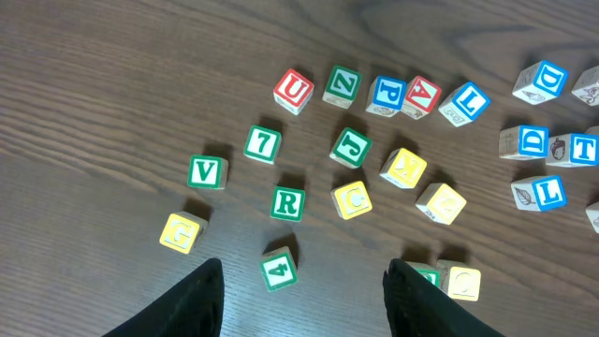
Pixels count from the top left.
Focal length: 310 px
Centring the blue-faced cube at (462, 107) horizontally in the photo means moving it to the left.
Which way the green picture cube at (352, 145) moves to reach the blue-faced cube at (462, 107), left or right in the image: right.
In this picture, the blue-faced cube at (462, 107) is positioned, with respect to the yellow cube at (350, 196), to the right.
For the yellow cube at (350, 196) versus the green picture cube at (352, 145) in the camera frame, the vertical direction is down.
